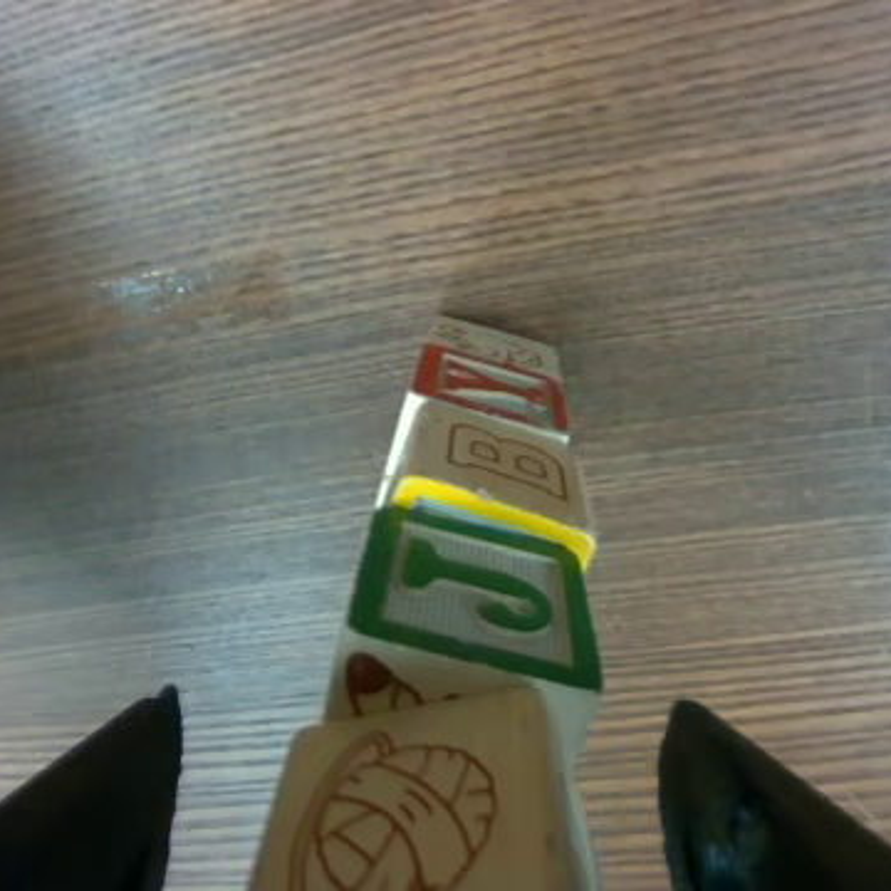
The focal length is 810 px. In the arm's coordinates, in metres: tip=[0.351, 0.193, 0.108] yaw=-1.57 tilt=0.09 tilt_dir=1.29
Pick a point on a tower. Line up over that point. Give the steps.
Tower: at (488, 459)
Where the gripper would land: (463, 398)
Offset right in the image ≈ 0.007 m
Offset up in the image ≈ 0.018 m (measured parallel to the ground, though from here the point appears below the landing spot)
Image right, in the arm's axes = (cos(yaw), sin(yaw)) = (cos(-1.57), sin(-1.57)) = (0.001, -1.000)
Image up, in the arm's axes = (-sin(yaw), cos(yaw)) = (1.000, 0.001)
Move = offset right × image right + offset up × image up = 0.007 × (0.001, -1.000) + 0.018 × (1.000, 0.001) = (0.018, -0.007) m
Goal = tip + move = (0.351, 0.193) + (0.018, -0.007) = (0.369, 0.186) m
Length of the move = √(0.018² + (-0.007)²) = 0.019 m
Lined up to begin with (within 0.02 m)? 0.019 < 0.02, so yes
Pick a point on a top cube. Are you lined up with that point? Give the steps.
Top cube: at (429, 758)
Where the gripper would land: (463, 398)
Offset right in the image ≈ 0.003 m
Offset up in the image ≈ 0.017 m (measured parallel to the ground, though from here the point appears below the landing spot)
Image right, in the arm's axes = (cos(yaw), sin(yaw)) = (cos(-1.57), sin(-1.57)) = (0.001, -1.000)
Image up, in the arm's axes = (-sin(yaw), cos(yaw)) = (1.000, 0.001)
Move = offset right × image right + offset up × image up = 0.003 × (0.001, -1.000) + 0.017 × (1.000, 0.001) = (0.017, -0.003) m
Goal = tip + move = (0.351, 0.193) + (0.017, -0.003) = (0.368, 0.190) m
Length of the move = √(0.017² + (-0.003)²) = 0.017 m
Lined up (within 0.02 m)? 0.017 < 0.02, so yes
